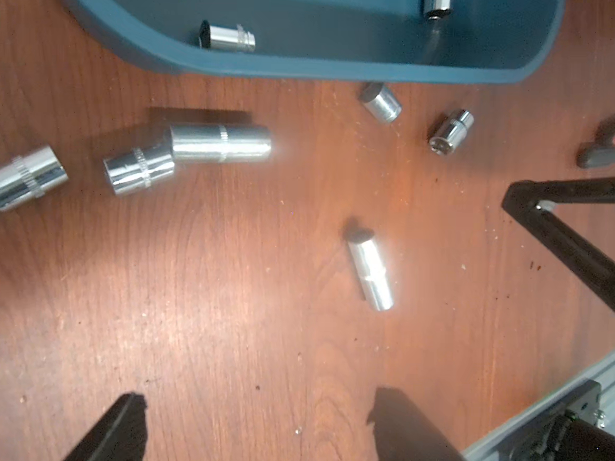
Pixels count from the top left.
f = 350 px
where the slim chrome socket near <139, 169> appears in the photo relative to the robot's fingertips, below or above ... above
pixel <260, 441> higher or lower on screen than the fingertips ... lower
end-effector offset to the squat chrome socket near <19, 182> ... 9 cm left, 4 cm up, 5 cm forward
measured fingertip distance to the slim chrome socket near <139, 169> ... 9 cm
